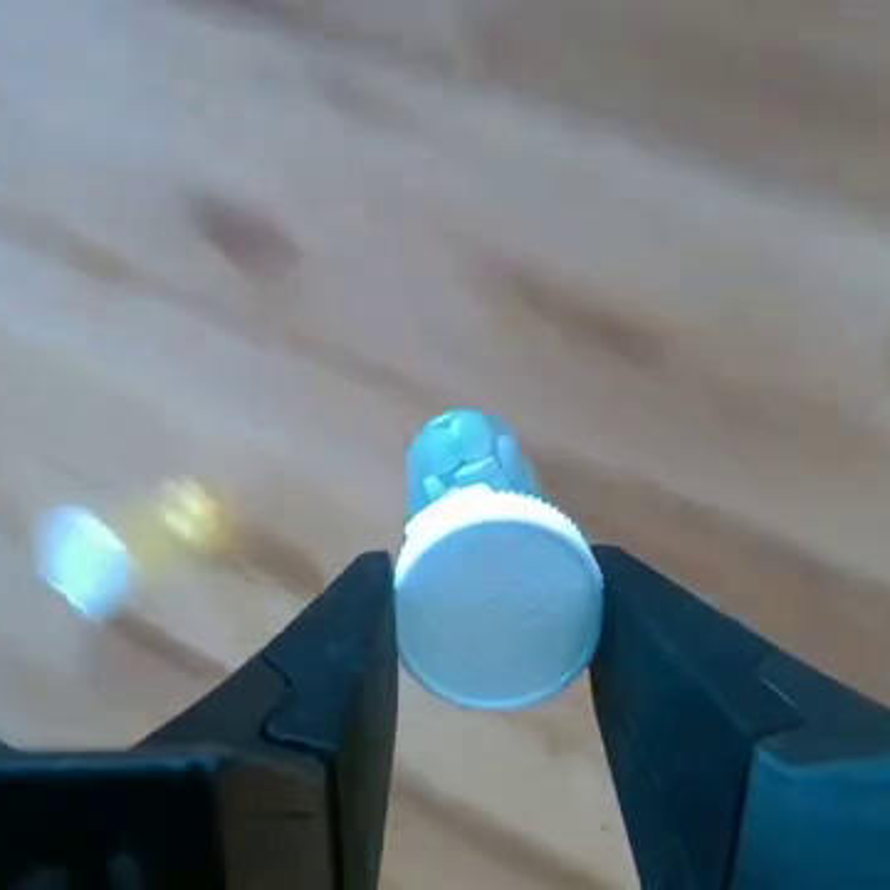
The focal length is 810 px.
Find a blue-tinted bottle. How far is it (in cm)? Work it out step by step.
Position in the image: (495, 582)
Edge pixels: (396, 558), (594, 558)
Size in the image = 594 - 396 = 198 px
True size ≈ 2.3 cm
Distance = focal length * true size / size in the image = 810 * 2.3 / 198 = 9.4 cm
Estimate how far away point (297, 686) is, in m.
0.07
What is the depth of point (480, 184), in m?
0.24
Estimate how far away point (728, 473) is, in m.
0.24
